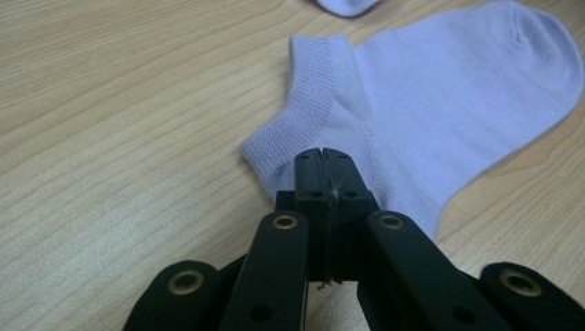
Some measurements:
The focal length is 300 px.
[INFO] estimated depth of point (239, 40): 14.3 centimeters
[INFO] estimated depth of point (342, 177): 8.3 centimeters
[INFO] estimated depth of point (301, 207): 7.5 centimeters
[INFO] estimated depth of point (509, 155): 13.2 centimeters
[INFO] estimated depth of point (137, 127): 11.7 centimeters
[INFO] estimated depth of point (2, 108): 11.4 centimeters
